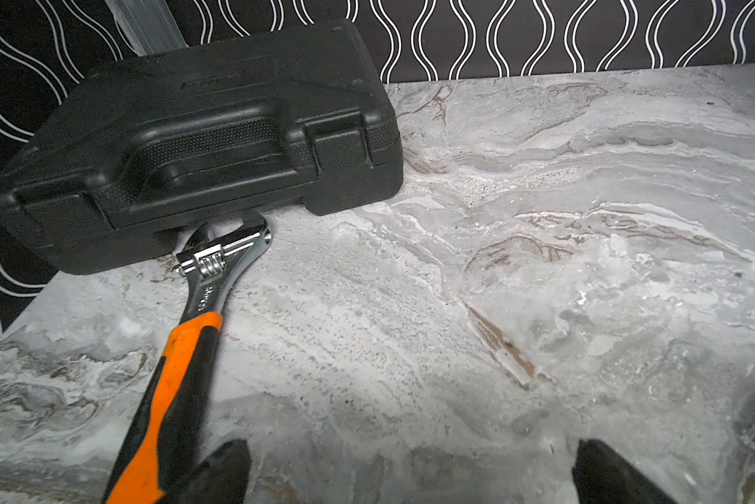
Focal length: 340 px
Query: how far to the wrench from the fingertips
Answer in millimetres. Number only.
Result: 115
